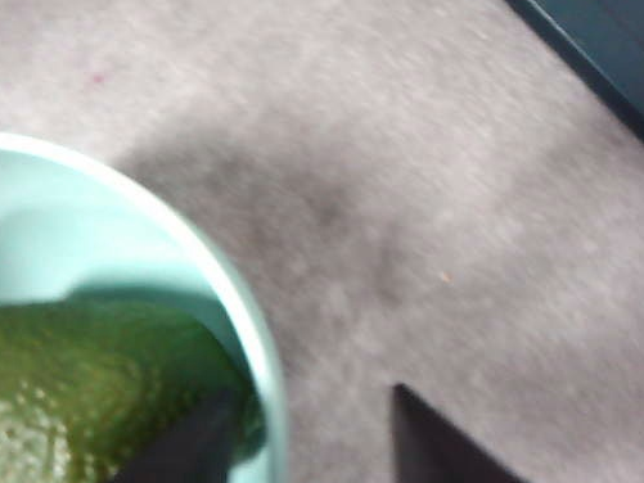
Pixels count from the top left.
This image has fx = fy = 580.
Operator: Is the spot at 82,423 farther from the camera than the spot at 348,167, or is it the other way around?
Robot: the spot at 348,167
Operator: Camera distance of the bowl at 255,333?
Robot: 9.8 cm
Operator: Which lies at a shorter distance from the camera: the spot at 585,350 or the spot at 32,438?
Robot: the spot at 32,438
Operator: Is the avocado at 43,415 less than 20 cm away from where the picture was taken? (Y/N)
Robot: Y
